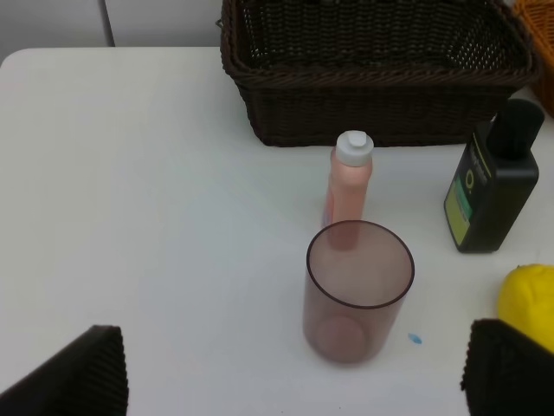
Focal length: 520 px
* **the cup at (358, 289) width:** 0.065 m
* **the cup at (358, 289) distance from viewpoint:** 0.373 m
* **the dark basket at (373, 78) to the cup at (358, 289) dist:** 0.205 m
* **the pink bottle at (351, 186) distance from viewpoint:** 0.403 m
